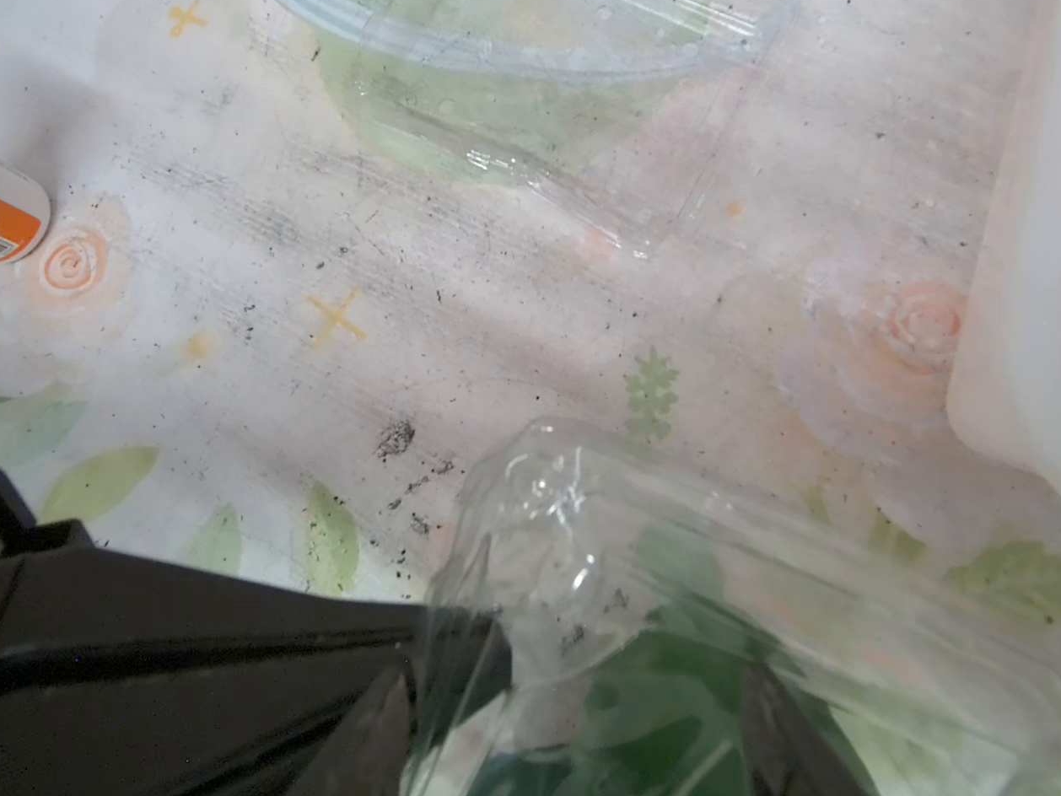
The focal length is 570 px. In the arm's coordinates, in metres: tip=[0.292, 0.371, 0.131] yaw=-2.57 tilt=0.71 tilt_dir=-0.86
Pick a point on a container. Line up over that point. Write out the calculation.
Container: at (564, 9)
Spot straight below the gripper: (608, 596)
Error right in the image: about -0.020 m
Error up in the image: about 0.243 m
Image right, in the arm's axes = (cos(yaw), sin(yaw)) = (cos(-2.57), sin(-2.57)) = (-0.841, -0.541)
Image up, in the arm's axes = (-sin(yaw), cos(yaw)) = (0.541, -0.841)
Move = error right * image right + error up * image up = -0.020 * (-0.841, -0.541) + 0.243 * (0.541, -0.841) = (0.148, -0.194) m
Target = tip + move = (0.292, 0.371) + (0.148, -0.194) = (0.440, 0.177) m
Distance to move = sqrt(0.148^2 + (-0.194)^2) = 0.244 m
Lined up before the move (within 0.02 m)? 0.244 >= 0.02, so no
